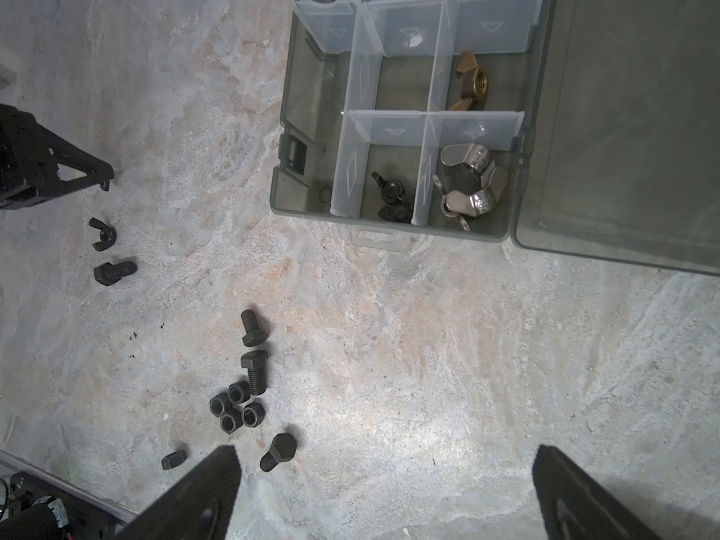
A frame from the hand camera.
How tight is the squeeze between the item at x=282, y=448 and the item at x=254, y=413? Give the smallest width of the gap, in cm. About 2.5 centimeters
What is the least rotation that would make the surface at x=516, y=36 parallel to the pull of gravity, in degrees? About 1 deg
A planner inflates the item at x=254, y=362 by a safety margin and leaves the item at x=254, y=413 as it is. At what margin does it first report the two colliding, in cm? About 1.2 centimeters
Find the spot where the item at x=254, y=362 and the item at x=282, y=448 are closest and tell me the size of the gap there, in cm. About 4.3 centimeters
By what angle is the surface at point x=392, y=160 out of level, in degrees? About 0 deg
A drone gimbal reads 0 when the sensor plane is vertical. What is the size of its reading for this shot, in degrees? About 69 deg
